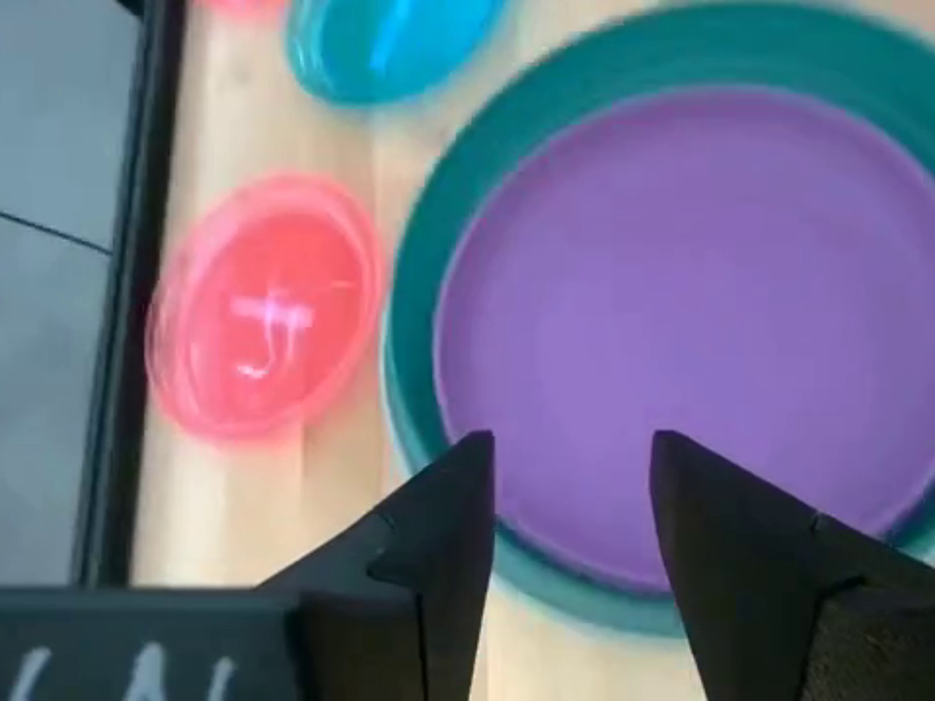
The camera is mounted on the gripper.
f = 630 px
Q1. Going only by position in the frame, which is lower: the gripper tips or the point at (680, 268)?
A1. The gripper tips.

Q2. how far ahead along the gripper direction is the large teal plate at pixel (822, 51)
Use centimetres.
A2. Roughly 18.8 centimetres.

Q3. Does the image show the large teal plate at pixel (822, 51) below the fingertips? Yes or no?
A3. No.

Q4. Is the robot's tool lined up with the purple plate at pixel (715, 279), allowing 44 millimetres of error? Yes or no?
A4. No.

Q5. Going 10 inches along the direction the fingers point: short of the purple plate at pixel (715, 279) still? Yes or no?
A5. No.

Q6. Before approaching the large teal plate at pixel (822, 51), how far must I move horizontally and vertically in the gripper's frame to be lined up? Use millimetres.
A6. Right 112 millimetres and up 86 millimetres.

